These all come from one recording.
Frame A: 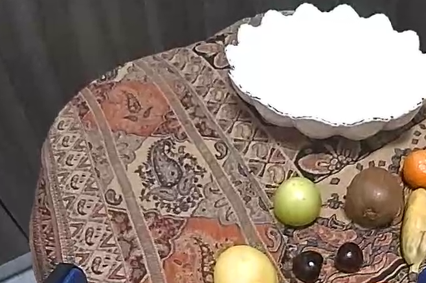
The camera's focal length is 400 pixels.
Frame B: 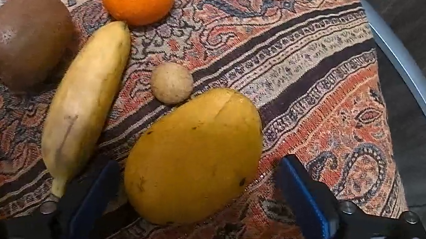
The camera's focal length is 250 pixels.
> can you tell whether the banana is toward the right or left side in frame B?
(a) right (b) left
(b)
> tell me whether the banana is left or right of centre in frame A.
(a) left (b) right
(b)
